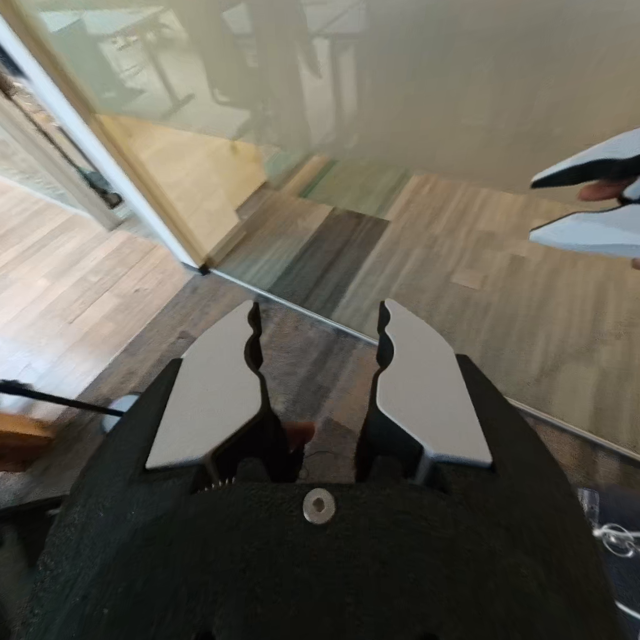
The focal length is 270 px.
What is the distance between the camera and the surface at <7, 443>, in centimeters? approximately 120.6 cm
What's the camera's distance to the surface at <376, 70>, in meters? approximately 0.486 m
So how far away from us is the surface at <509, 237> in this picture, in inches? approximately 65.2 in
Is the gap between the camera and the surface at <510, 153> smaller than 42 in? yes
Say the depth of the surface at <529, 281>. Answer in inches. approximately 58.3 in
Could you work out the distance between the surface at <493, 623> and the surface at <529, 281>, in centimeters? approximately 185.3 cm
